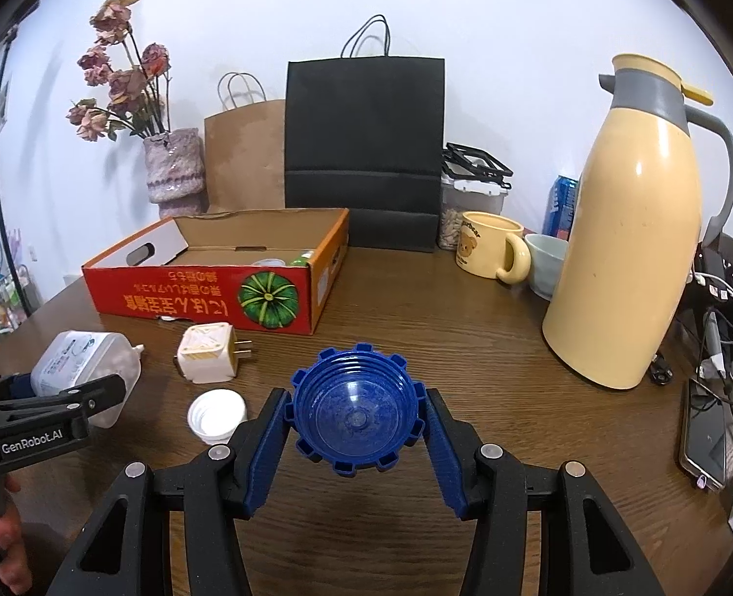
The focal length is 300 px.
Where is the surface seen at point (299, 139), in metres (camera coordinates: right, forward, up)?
(-0.105, 0.425, 0.255)

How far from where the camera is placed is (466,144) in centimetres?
48.8

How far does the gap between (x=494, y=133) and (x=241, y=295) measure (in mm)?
518

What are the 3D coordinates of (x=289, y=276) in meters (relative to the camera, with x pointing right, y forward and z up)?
(-0.062, 0.239, 0.018)

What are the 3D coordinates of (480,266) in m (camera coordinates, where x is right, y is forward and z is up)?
(0.160, 0.398, 0.045)

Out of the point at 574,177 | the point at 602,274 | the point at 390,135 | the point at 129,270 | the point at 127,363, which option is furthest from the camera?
the point at 574,177

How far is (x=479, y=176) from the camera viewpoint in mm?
417

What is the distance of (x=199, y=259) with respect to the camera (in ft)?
1.437

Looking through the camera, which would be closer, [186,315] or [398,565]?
[398,565]

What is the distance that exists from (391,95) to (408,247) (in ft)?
0.810

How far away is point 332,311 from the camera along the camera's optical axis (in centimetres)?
31.0

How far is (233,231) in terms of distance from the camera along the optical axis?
0.458 meters

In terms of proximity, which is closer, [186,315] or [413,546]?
[413,546]

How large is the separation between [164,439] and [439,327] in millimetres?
261

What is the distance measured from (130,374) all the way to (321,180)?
0.395 metres

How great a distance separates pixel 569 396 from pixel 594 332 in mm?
60

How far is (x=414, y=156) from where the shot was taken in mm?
415

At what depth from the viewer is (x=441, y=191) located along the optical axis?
43.7cm

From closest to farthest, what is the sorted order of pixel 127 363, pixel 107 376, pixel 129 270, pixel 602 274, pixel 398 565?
pixel 398 565
pixel 107 376
pixel 127 363
pixel 602 274
pixel 129 270

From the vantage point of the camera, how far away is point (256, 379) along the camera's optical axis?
0.218 metres

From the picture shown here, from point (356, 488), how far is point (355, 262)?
0.329 metres

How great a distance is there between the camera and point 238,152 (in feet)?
1.592

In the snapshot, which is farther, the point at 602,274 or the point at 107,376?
the point at 602,274
